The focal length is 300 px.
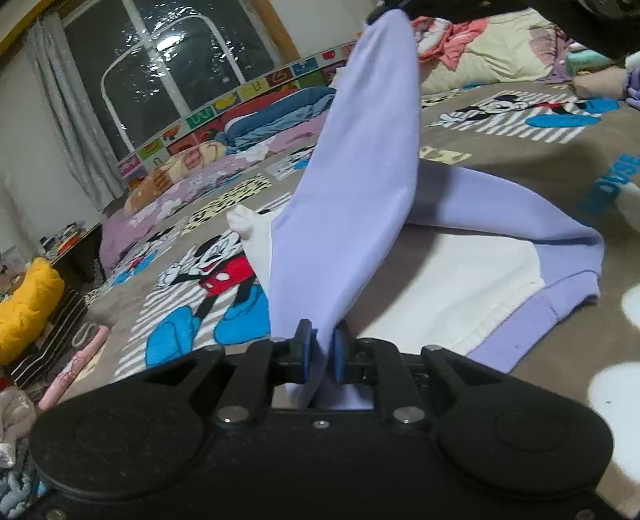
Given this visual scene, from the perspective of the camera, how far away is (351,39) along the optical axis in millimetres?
1562

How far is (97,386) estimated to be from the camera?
264 millimetres

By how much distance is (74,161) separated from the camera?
1.212 metres

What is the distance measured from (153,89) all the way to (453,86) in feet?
5.298

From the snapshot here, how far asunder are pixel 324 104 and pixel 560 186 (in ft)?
4.065

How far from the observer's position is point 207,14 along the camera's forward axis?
128.8 centimetres

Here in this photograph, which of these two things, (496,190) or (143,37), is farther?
(143,37)

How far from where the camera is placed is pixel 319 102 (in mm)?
1247

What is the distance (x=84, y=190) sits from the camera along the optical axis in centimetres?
131.7

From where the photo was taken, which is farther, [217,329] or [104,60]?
[104,60]

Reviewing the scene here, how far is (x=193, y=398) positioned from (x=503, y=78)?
38.22 inches

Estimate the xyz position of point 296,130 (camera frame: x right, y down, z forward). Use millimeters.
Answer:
(-113, -558, 1222)

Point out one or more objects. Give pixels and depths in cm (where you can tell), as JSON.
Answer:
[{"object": "brown cartoon-print blanket", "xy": [499, 159], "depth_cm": 29.7}, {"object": "blue garment", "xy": [272, 119], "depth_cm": 122.5}, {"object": "dark window", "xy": [168, 67]}, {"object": "low dark shelf", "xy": [76, 256]}]

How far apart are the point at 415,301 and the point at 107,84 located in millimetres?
2044

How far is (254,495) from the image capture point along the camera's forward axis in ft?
0.125

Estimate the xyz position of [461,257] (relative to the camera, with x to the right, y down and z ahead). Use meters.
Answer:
(0.094, 0.000, 0.188)

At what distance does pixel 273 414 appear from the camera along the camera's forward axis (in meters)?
0.062

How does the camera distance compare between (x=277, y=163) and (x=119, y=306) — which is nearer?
(x=119, y=306)
